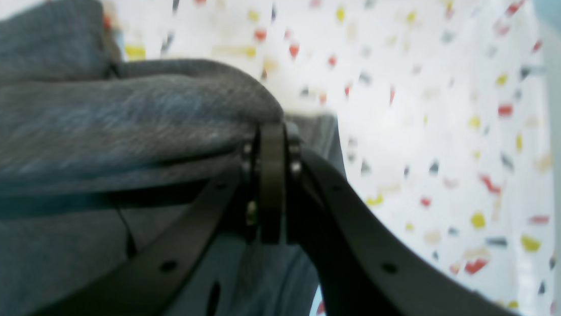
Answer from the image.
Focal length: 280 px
Work out which of point (42, 40) and point (475, 12) is closer to the camera.
Answer: Point (42, 40)
distance from camera to point (388, 189)?
Answer: 18.8 cm
What's the camera's distance to point (483, 166)?
Answer: 20.0 cm
Give the 3D distance separating point (475, 12) and point (42, 40).
Answer: 28.3 cm
Any idea how far point (483, 166) is from point (403, 89)?
Answer: 8.0 cm
At what distance from the camera does point (506, 74) appear?
Answer: 21.0 cm
Say whether point (403, 89) is located less than 50 cm from the camera that shot this.
Answer: Yes
i need the depth for point (291, 42)
Answer: 19.0 cm
